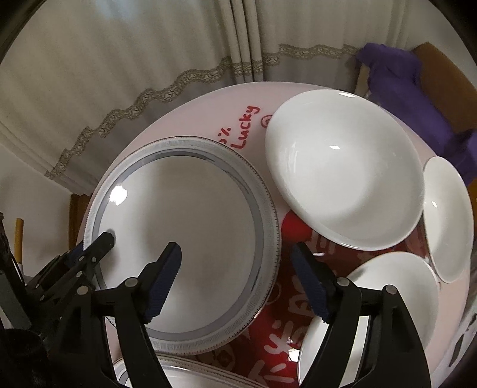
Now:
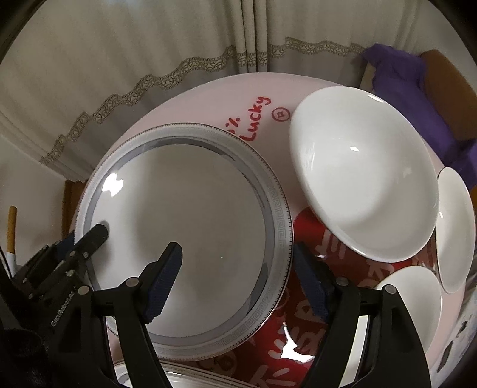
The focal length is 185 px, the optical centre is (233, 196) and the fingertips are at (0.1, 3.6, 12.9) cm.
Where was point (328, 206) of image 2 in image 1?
[311, 205]
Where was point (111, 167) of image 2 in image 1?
[115, 180]
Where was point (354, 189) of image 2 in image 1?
[339, 188]
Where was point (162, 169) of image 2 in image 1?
[162, 179]
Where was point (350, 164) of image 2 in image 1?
[335, 164]
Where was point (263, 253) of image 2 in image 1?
[254, 253]
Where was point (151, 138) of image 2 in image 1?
[151, 151]
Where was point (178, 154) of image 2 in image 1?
[174, 165]
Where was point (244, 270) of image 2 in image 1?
[234, 267]
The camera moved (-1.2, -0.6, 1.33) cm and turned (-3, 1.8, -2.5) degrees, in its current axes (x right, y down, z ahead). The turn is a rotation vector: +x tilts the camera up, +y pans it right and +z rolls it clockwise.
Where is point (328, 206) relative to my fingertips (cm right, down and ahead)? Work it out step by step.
Match in image 1: (311, 205)
Lens distortion: too large to triangulate
Depth by eye ≈ 13.1 cm
Right of the camera ≈ 7.5 cm
Down from the camera ≈ 0.8 cm
Offset = (right, down, depth) - fingertips = (7.5, 0.8, 13.1) - (0.1, 3.6, 12.9) = (7.4, -2.8, 0.2) cm
Between the fingers? no
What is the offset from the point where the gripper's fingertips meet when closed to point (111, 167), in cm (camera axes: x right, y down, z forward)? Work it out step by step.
Match in image 1: (115, 180)
Lens distortion: too large to triangulate
Depth by eye ≈ 15.1 cm
Right of the camera ≈ -12.0 cm
Down from the camera ≈ -2.8 cm
Offset = (right, down, depth) - fingertips = (-12.0, -2.8, 15.1) - (0.1, 3.6, 12.9) = (-12.1, -6.4, 2.2) cm
Between the fingers? no
